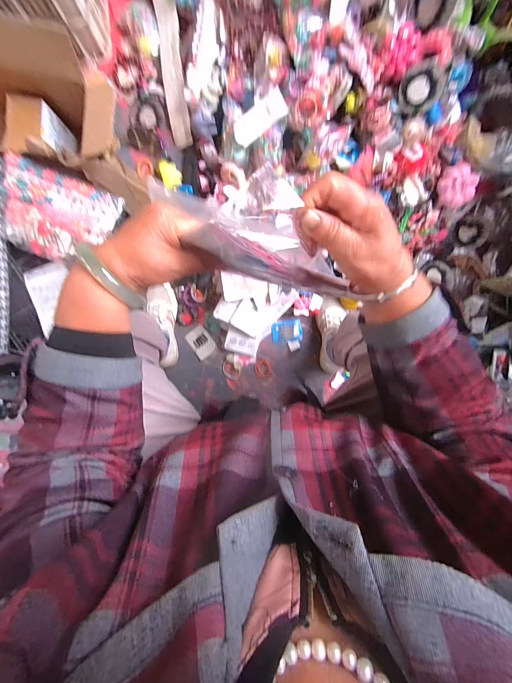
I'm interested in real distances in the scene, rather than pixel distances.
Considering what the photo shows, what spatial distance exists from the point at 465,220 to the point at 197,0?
0.88 meters

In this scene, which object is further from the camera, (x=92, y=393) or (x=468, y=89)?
(x=468, y=89)

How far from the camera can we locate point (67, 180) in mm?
553

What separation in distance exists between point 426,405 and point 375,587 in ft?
0.64

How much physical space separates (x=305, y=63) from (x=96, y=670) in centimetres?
93.3

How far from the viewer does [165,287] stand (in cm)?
75.0

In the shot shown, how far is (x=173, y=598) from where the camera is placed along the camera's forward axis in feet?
0.48

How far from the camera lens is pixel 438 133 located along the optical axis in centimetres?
68.8

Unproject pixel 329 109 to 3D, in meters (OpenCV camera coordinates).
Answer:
(0.170, -0.536, 0.631)

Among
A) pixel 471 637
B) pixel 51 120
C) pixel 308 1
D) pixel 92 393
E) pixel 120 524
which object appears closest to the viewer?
pixel 471 637

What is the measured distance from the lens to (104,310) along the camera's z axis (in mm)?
258

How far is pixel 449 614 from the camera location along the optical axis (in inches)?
4.69

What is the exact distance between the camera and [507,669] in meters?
0.10

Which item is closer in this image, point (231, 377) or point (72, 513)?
point (72, 513)

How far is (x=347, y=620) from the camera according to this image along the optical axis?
0.477 feet

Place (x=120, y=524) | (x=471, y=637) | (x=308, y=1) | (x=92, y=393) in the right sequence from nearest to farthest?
(x=471, y=637), (x=120, y=524), (x=92, y=393), (x=308, y=1)

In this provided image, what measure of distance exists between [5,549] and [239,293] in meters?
0.58

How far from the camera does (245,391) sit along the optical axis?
32.54 inches

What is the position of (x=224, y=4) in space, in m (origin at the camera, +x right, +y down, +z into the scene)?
(-0.074, -0.786, 0.636)

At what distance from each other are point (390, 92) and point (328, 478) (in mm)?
870

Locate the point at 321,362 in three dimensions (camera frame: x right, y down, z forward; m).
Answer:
(0.198, 0.062, 0.822)

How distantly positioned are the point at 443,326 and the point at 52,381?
0.36 meters

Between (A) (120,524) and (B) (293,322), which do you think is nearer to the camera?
(A) (120,524)
